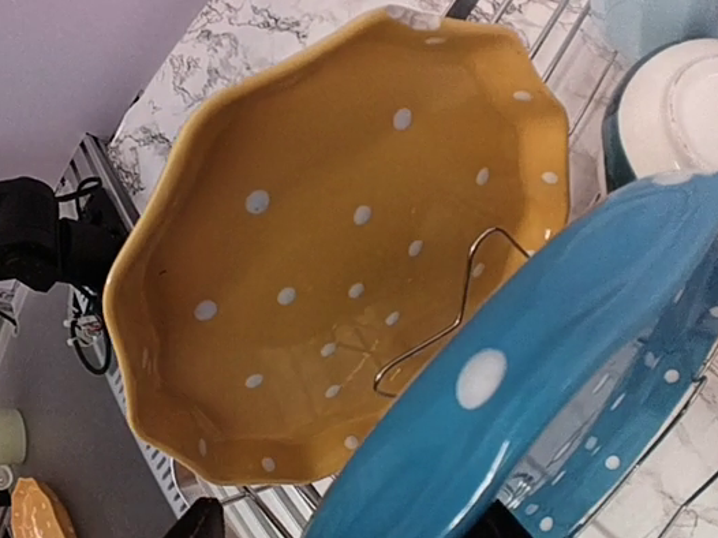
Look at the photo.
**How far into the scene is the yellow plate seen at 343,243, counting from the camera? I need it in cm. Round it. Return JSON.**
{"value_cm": 15}

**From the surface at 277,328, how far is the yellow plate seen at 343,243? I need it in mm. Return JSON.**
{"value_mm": 36}

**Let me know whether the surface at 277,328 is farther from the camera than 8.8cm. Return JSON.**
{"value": true}

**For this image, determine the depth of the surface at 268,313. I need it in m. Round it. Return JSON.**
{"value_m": 0.15}

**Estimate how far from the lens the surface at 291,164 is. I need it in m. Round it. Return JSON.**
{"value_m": 0.13}

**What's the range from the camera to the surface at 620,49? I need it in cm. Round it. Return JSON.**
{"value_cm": 20}

